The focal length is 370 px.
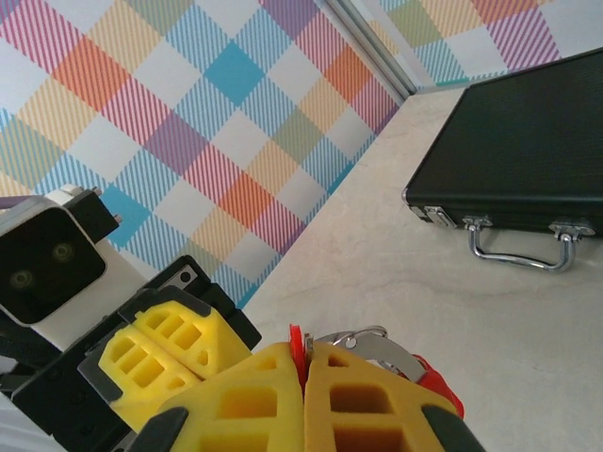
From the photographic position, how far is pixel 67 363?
0.16 m

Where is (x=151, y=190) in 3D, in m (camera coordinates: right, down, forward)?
(-0.275, -0.069, 0.696)

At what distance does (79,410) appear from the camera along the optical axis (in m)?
0.16

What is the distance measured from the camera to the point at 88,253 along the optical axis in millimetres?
172

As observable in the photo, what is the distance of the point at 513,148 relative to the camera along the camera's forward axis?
38.5cm

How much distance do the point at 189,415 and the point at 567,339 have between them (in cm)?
34.8

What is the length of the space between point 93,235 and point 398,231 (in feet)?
1.46

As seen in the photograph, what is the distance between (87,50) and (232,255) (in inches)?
17.67

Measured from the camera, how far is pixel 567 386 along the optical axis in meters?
0.28

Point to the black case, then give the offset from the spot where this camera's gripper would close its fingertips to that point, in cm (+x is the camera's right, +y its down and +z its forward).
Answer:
(528, 152), offset (23.0, -11.0, 27.5)

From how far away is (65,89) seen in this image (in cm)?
61.5

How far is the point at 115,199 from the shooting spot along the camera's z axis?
67.6 centimetres

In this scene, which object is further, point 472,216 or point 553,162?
point 472,216

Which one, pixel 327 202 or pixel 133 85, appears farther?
pixel 327 202

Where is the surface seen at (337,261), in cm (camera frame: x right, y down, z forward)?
(6.7, 5.6, 61.3)

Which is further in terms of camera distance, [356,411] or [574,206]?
[574,206]

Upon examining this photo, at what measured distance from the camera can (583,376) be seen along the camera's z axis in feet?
0.92

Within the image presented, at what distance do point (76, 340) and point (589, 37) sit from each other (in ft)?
2.14
